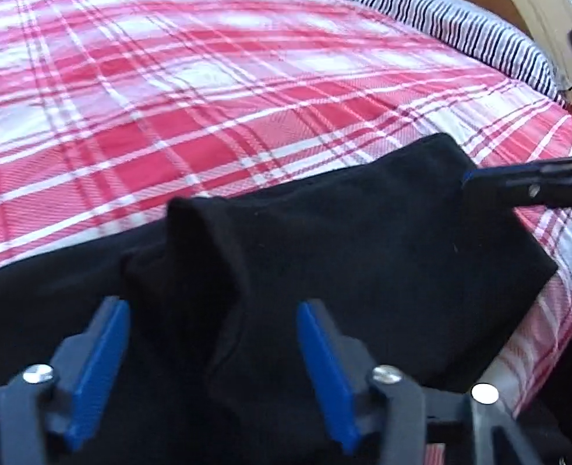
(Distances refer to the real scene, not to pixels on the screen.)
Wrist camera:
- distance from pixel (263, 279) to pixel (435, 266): 10.1 cm
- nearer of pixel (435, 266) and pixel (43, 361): pixel (43, 361)
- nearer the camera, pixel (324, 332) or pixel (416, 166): pixel (324, 332)
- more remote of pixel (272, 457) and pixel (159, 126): pixel (159, 126)
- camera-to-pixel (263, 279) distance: 14.8 cm
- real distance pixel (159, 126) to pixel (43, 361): 17.4 cm
